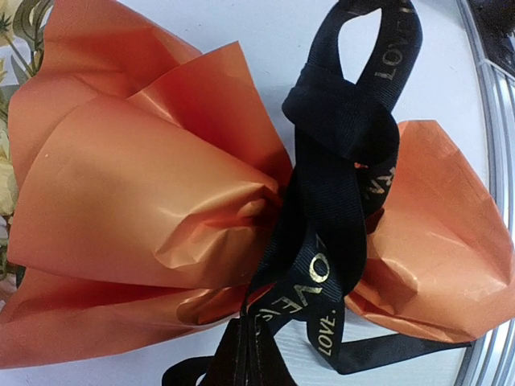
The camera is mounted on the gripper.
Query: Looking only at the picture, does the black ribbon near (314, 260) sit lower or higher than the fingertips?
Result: Higher.
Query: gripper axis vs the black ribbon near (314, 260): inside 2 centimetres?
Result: No.
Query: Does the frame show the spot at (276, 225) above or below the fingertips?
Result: Above.
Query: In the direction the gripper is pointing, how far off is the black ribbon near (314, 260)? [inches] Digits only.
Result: 0.4
